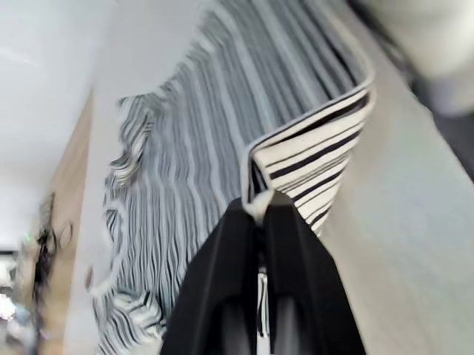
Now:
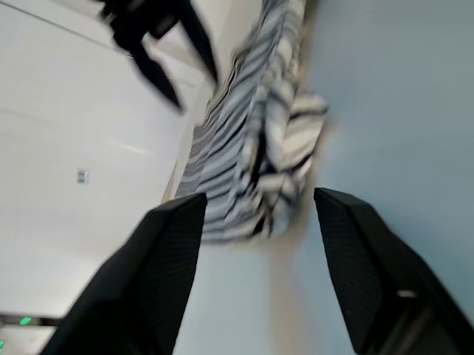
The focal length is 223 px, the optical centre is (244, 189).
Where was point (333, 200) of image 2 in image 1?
on the gripper
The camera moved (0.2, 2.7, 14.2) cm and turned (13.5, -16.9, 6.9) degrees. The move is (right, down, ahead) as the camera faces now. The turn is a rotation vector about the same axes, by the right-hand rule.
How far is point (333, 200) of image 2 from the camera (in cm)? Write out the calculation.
Same point in image 1: it moves with the camera, so can't triangulate
Estimated depth: about 8.1 cm
